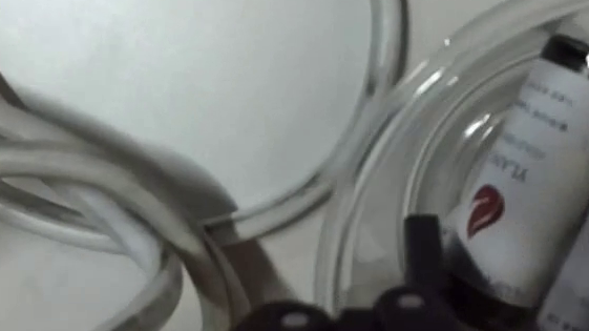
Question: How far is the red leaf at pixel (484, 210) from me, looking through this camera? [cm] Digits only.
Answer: 16.5

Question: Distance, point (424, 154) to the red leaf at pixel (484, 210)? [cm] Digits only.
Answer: 4.0

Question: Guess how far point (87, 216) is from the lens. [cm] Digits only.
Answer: 20.7

